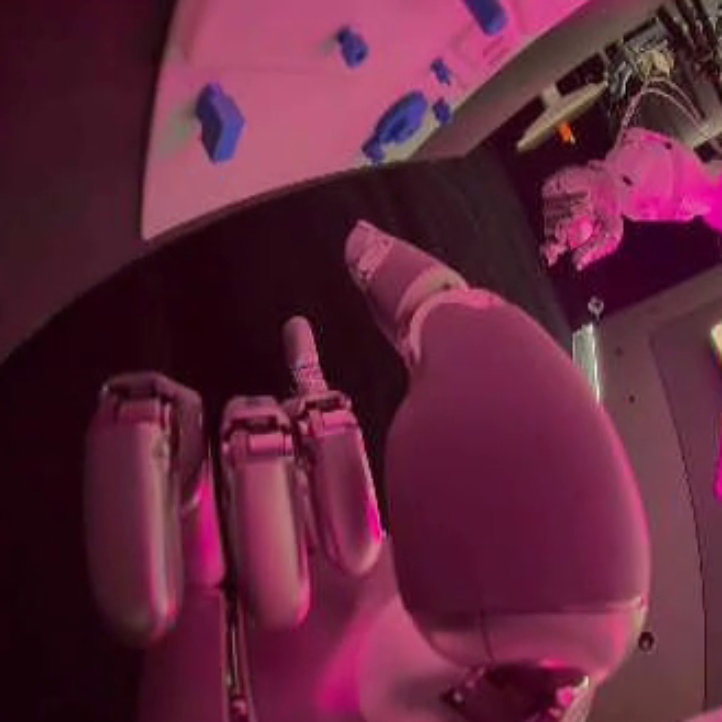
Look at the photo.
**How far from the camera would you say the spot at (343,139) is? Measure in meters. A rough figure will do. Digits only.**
0.25

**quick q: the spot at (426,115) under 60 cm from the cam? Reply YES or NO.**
YES

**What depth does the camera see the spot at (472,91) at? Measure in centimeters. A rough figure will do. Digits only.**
32

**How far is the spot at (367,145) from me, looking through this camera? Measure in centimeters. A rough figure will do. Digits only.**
28

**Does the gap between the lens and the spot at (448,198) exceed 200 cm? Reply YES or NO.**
NO

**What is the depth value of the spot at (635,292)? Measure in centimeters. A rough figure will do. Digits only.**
206

